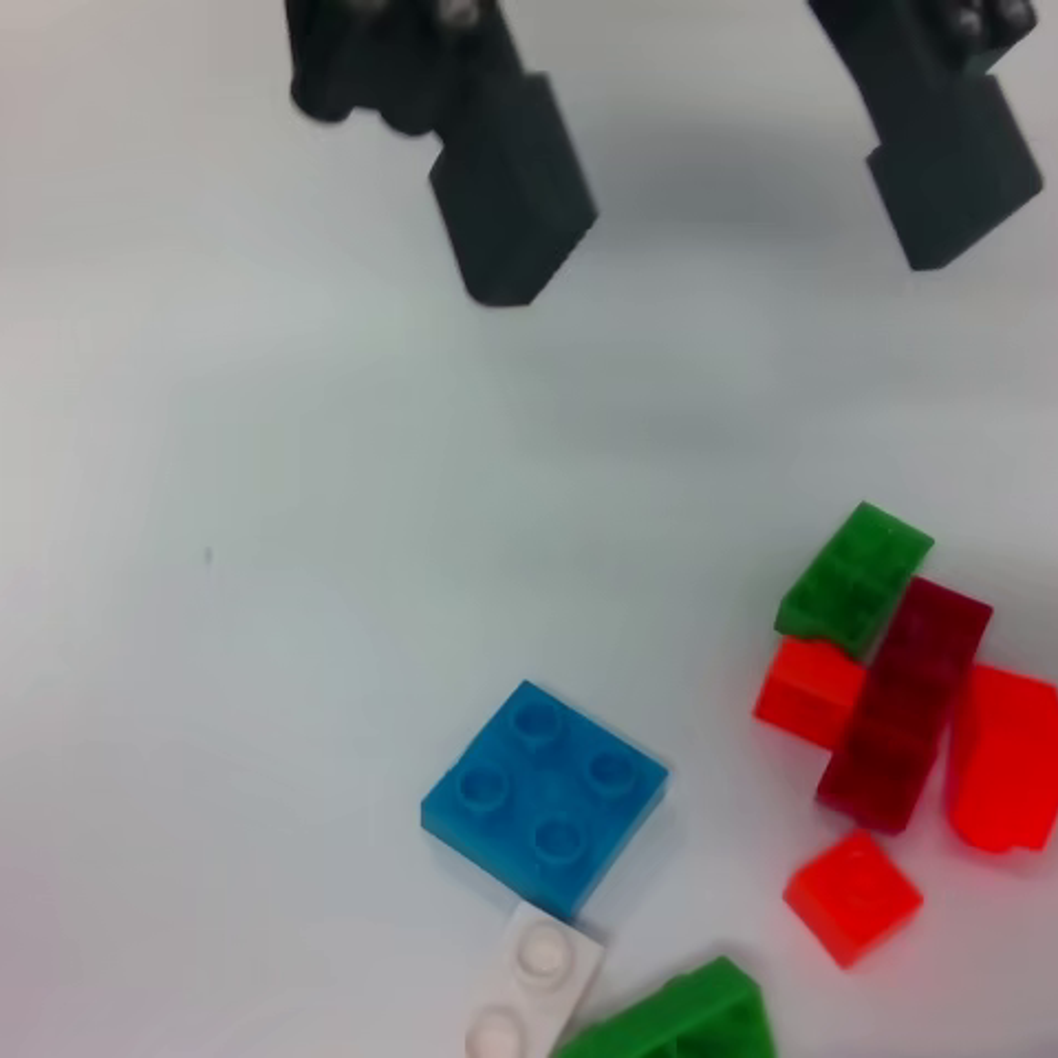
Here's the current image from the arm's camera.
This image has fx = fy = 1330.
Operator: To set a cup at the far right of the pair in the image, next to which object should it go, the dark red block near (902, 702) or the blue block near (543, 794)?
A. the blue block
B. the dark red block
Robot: B. the dark red block
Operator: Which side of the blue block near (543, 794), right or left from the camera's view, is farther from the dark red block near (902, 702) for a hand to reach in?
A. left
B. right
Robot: A. left
